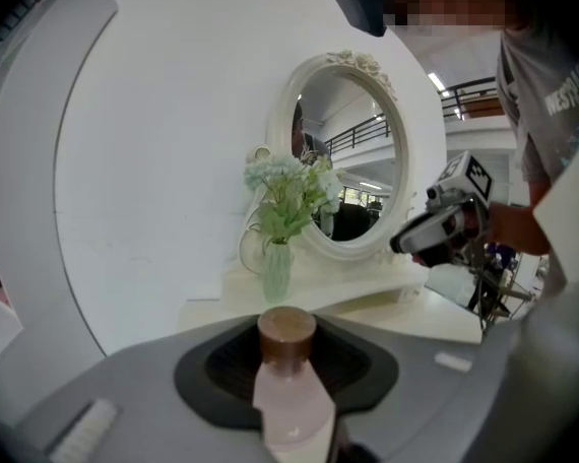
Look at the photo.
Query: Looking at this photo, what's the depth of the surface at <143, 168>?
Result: Depth: 26.4 cm.
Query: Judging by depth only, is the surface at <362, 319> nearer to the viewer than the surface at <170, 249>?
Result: No
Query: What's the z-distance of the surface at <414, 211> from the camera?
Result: 58.8 cm from the camera.
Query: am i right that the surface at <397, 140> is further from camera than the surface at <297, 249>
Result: Yes
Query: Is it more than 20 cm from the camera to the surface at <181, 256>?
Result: Yes
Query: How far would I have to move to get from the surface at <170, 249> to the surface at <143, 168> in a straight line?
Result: I get 21.6 cm.
